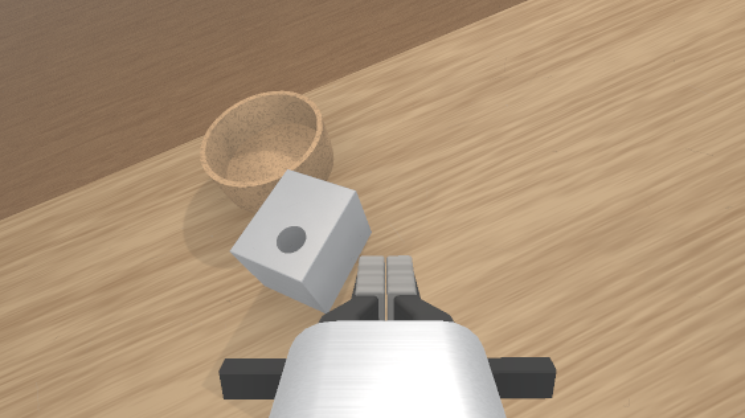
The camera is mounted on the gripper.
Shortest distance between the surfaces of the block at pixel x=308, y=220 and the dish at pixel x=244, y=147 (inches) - 0.4in
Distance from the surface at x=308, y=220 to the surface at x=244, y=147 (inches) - 5.9in
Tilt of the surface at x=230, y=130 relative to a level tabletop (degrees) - 89 deg
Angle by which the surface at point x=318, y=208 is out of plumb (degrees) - 90 deg
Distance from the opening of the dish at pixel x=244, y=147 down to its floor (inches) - 1.3in
